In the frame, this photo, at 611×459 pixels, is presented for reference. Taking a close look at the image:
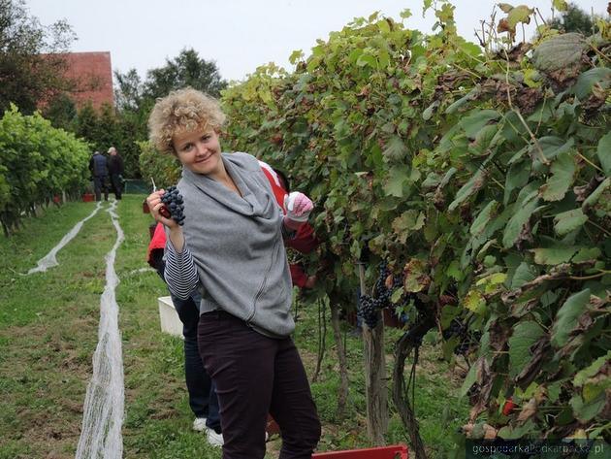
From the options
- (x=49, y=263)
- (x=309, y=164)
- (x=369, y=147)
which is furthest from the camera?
(x=49, y=263)

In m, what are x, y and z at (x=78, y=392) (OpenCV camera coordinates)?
(-1.40, 1.00, 4.99)

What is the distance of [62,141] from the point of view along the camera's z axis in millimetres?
21953

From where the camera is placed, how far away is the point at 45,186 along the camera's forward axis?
56.0ft

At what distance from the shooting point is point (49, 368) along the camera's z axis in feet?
18.1

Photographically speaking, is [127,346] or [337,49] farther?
[127,346]

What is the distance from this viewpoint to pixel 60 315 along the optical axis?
7.13 metres

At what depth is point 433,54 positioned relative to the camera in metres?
2.75

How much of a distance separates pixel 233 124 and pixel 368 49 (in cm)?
334

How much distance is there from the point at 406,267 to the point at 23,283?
7.10 meters

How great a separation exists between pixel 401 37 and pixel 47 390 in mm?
3244

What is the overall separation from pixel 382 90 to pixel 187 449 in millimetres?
2003

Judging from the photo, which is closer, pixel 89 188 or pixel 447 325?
pixel 447 325

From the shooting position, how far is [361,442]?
402 centimetres

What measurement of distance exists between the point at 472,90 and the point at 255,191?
3.52ft

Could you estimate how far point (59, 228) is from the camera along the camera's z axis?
15.6 metres

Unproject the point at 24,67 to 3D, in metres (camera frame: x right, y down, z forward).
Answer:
(-10.09, -5.82, 29.14)

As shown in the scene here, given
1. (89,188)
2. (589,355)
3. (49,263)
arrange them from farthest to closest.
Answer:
(89,188), (49,263), (589,355)

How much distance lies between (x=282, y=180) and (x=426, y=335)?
0.86 metres

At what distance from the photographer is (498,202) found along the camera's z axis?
1.86 m

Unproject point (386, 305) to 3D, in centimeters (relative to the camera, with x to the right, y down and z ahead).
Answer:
(32, 30, 324)

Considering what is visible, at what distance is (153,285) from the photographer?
27.9 ft

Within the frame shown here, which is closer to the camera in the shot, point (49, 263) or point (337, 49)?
point (337, 49)
